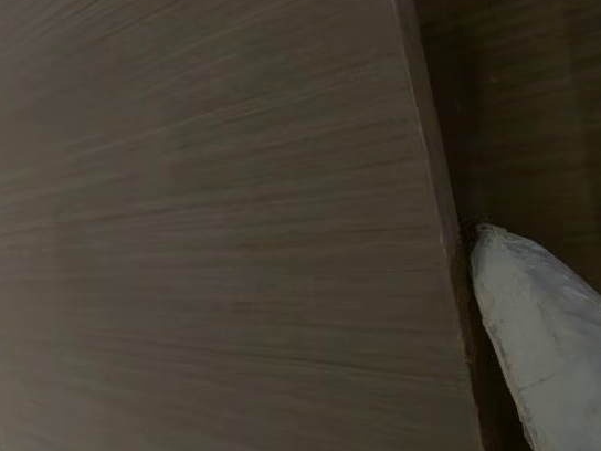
[request] Which is nearer to us in this shot, point (338, 114) or point (33, 278)? Tell me briefly.
[reply] point (338, 114)
[request] Give the depth of point (24, 91) relative to the camera. Tell me briefly.
[reply] About 7.7 in.
[request] What depth does the camera see point (408, 236) at? Tell me briefly.
[reply] Its depth is about 5.2 in.
[request] Based on this photo, what's the distance between point (338, 114) and point (32, 60)? Tell me briefly.
[reply] 3.9 in or so.
[request] Depth estimate for point (32, 60), please. Tell me briefly.
[reply] It's roughly 7.4 in from the lens.
[request] Does point (293, 97) or point (117, 187) sit farther from the camera? Tell me briefly.
[reply] Point (117, 187), I'd say.
[request] What's the as-the-crow-flies distance from point (24, 91) to point (408, 236)? Tell me briefly.
[reply] approx 4.8 in
